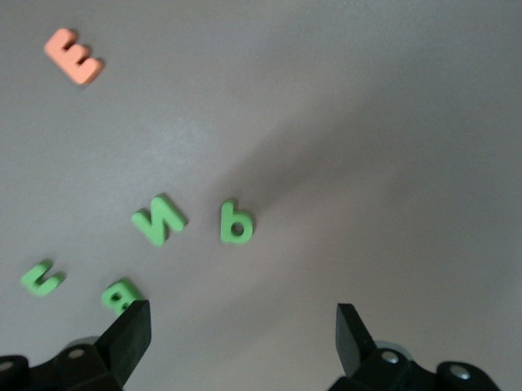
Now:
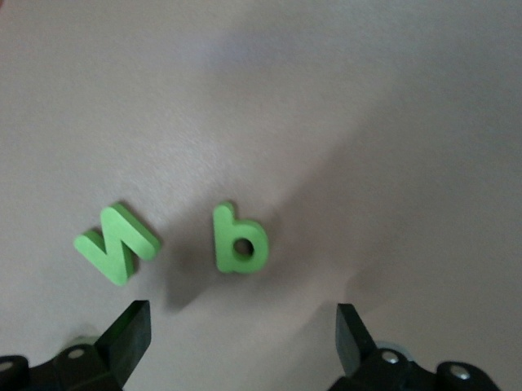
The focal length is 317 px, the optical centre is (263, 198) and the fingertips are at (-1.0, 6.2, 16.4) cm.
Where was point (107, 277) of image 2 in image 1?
[149, 240]
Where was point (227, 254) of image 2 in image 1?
[227, 231]
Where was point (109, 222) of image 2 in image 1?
[156, 207]
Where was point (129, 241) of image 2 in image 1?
[167, 219]
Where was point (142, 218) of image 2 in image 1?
[175, 205]
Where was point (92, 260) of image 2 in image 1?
[142, 228]
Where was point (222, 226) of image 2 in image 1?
[226, 215]
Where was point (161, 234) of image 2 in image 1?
[187, 215]
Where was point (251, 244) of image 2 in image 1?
[243, 226]
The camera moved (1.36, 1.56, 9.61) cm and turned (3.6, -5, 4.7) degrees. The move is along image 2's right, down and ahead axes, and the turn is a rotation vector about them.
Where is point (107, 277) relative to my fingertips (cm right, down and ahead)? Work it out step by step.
In image 1: (149, 240)
Lens distortion: small
Without the rotation = (149, 240) rotated by (-3.6, 5, -4.7) degrees = (183, 267)
Parallax in x = 183 - 107 = 76 px
Pixels from centre = 183 - 263 = -80 px
Depth = (focal length * move right - pixels from centre * move ahead) / parallax = (317 * 1.36 - (-80) * 9.61) / 76 = (431.12 - (-768.8)) / 76 = 1199.92 / 76 = 15.8 cm
Right of the camera = (x - centre x) * depth / focal length = (107 - 263) * 15.8 / 317 = -7.8 cm
Down from the camera = (y - centre y) * depth / focal length = (277 - 198) * 15.8 / 317 = 3.9 cm
Offset = (right, down, depth) - fingertips = (-7.8, 3.9, 15.8) - (-1.0, 6.2, 16.4) = (-6.8, -2.3, -0.6) cm
If I closed now, would that point be between the fingertips? no
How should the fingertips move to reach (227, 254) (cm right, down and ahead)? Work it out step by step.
In image 1: (227, 231)
Lens distortion: small
Without the rotation = (227, 231) rotated by (-3.6, 5, -4.7) degrees = (258, 253)
Parallax in x = 258 - 227 = 31 px
Pixels from centre = 258 - 263 = -5 px
Depth = (focal length * move right - pixels from centre * move ahead) / parallax = (317 * 1.36 - (-5) * 9.61) / 31 = (431.12 - (-48.05)) / 31 = 479.17 / 31 = 15.5 cm
Right of the camera = (x - centre x) * depth / focal length = (227 - 263) * 15.5 / 317 = -1.8 cm
Down from the camera = (y - centre y) * depth / focal length = (254 - 198) * 15.5 / 317 = 2.7 cm
Offset = (right, down, depth) - fingertips = (-1.8, 2.7, 15.5) - (-1.0, 6.2, 16.4) = (-0.8, -3.5, -0.9) cm
If I closed now, would that point be between the fingertips? no
